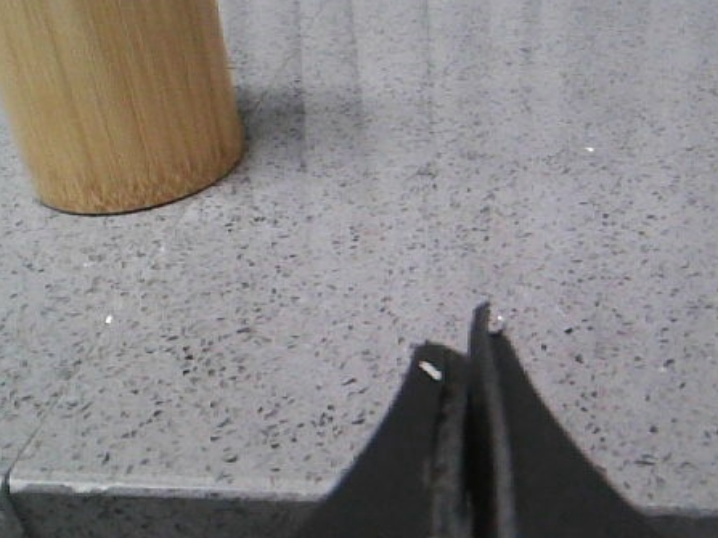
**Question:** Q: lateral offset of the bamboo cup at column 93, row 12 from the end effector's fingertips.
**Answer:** 116 millimetres to the left

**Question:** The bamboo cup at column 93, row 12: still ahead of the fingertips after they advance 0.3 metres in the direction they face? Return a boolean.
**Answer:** false

